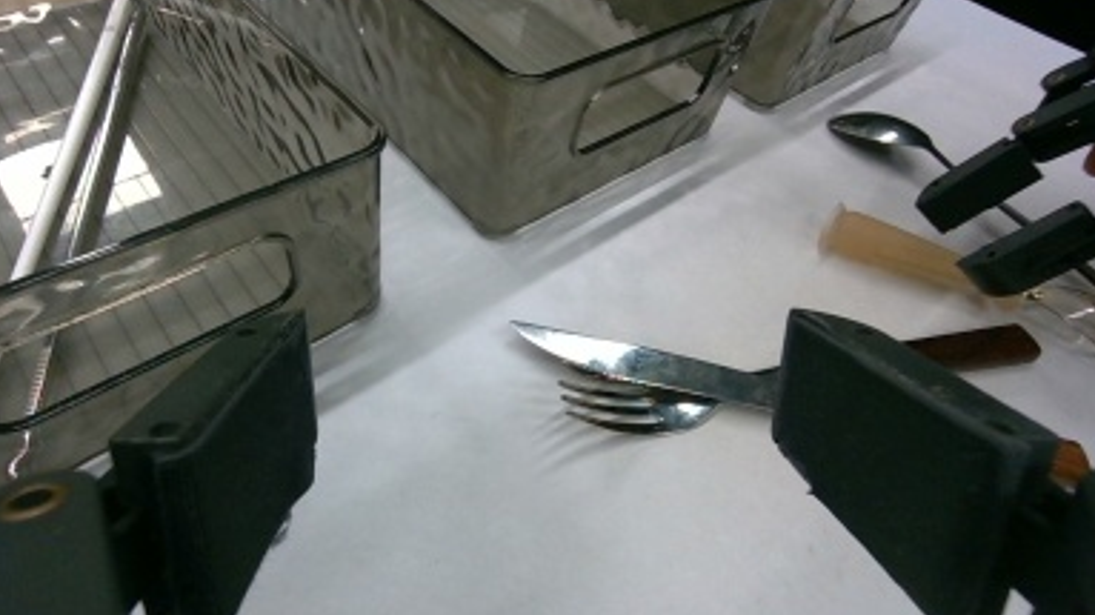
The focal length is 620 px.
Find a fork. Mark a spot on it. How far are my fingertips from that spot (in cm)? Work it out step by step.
Where the fingertips would meet: pixel (549, 342), depth ≈ 11.4 cm
Fork: pixel (630, 407), depth ≈ 21.3 cm
Ahead = object depth − fingertip depth = 21.3 − 11.4 = 9.9 cm
Right of the fingertips ≈ 3.6 cm
Down from the fingertips ≈ 2.9 cm
Straight-line distance = √(ahead² + right² + down²) = √(9.9² + 3.6² + 2.9²) = 10.9 cm
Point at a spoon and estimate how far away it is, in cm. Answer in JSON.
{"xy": [870, 130], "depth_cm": 32.9}
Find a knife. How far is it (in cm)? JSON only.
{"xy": [996, 347], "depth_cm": 24.1}
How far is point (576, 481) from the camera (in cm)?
19.8
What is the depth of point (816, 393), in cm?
8.8
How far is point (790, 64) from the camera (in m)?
0.320
